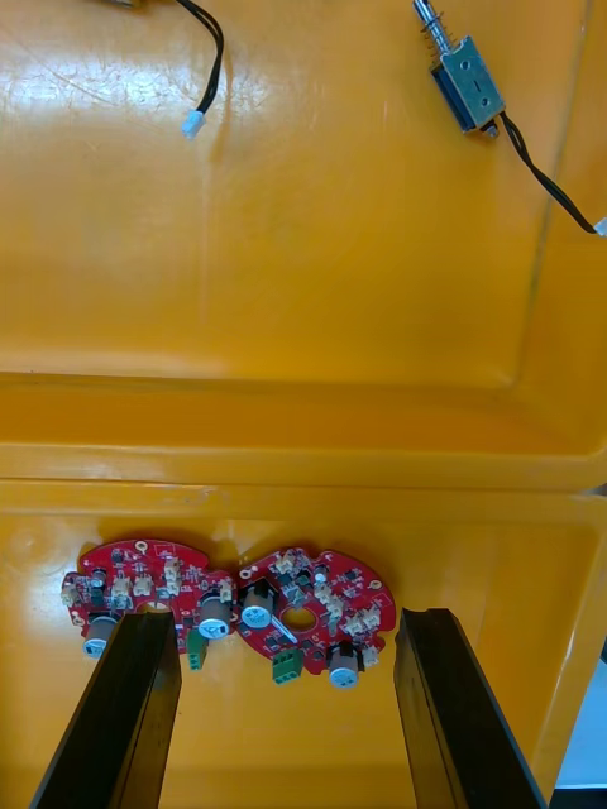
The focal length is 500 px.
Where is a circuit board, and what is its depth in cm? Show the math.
Location: (114, 579)
Opposite edges: (65, 577), (233, 607)
Span in pixels = sqrt((233 - 65)**2 + (607 - 577)**2) = 171 px
Physical span ~ 8.9 cm
Depth = focal length * physical span / span in pixels = 500 * 8.9 / 171 = 26.0 cm
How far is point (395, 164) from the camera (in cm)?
21.0
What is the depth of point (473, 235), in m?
0.221
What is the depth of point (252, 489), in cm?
18.4
